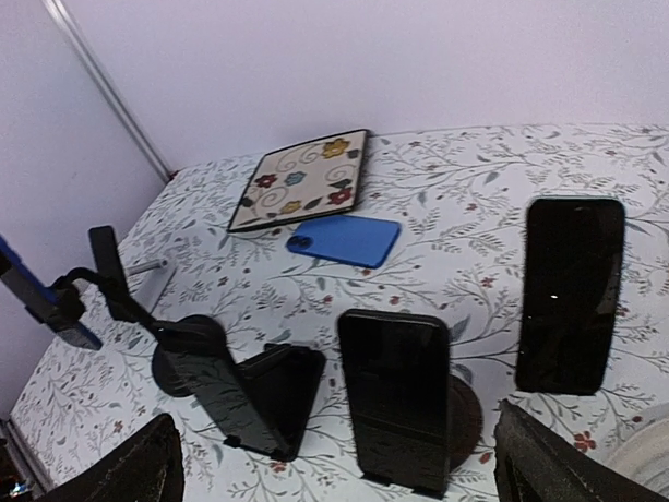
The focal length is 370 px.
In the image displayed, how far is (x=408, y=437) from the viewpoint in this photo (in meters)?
0.221

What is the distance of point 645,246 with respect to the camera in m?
0.292

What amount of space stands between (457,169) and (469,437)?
0.349 metres

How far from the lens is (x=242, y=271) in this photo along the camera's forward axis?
0.502 metres

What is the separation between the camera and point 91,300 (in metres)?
0.621

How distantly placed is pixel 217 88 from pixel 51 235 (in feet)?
1.571

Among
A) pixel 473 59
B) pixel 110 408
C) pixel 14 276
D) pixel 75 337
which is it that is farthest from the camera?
pixel 473 59

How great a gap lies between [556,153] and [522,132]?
0.074 m

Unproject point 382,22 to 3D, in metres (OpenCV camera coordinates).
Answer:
(0.069, -0.329, 0.463)

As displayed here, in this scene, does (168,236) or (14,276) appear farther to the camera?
(168,236)

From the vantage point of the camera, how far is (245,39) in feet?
1.813

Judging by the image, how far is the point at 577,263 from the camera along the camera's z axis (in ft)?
0.674

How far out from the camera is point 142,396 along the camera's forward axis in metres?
0.408

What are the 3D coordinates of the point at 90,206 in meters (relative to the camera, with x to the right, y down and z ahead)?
(-0.565, -0.100, 0.728)

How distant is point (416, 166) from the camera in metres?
0.520

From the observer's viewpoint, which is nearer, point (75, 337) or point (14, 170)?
point (75, 337)

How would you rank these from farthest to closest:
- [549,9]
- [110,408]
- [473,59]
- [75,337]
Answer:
1. [473,59]
2. [110,408]
3. [549,9]
4. [75,337]

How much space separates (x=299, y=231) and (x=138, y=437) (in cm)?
43.2

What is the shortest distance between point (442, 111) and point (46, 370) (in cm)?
83.5

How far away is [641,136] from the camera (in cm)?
38.6

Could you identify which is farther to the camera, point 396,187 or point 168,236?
point 168,236

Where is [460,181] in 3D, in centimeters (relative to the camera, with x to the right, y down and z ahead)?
(16.5, -9.1, 46.4)

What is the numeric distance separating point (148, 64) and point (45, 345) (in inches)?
25.46
